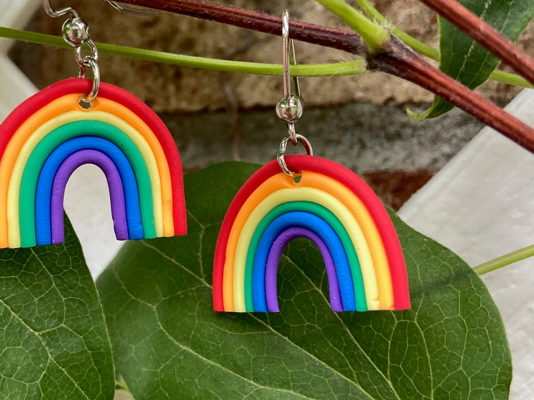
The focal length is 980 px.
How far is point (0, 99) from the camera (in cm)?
17.0
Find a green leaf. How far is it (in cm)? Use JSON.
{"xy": [308, 373], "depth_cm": 13.1}
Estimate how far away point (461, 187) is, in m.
0.149
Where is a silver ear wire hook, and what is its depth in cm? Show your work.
Pixel: (289, 102)
Endpoints: (287, 11), (293, 177)
Apparent span = √((293 - 287)² + (177 - 11)²) = 166 px
Physical span ≈ 2.3 cm
Distance = focal length · physical span / apparent span = 980 · 2.3 / 166 = 13.6 cm
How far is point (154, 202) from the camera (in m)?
0.128
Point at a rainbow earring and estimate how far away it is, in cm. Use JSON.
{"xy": [76, 143], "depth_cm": 12.8}
